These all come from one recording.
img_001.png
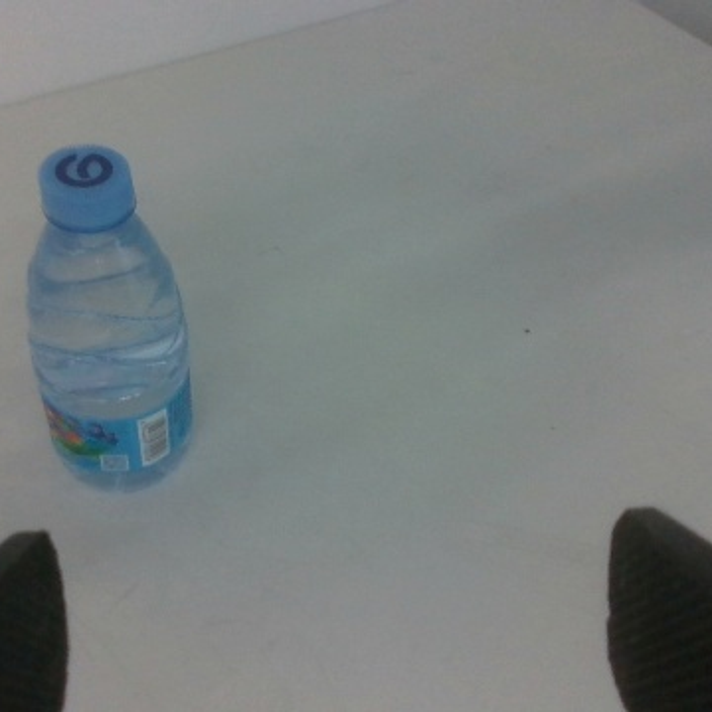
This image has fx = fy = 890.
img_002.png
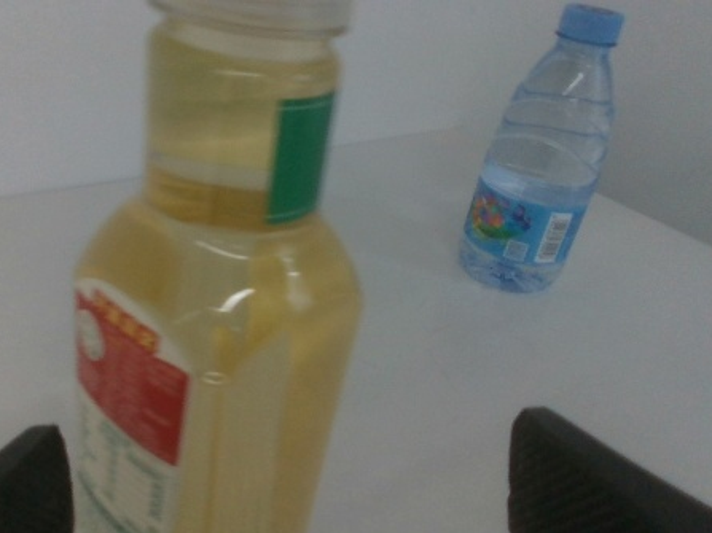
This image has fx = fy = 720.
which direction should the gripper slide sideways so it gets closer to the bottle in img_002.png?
right

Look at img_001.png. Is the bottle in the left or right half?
left

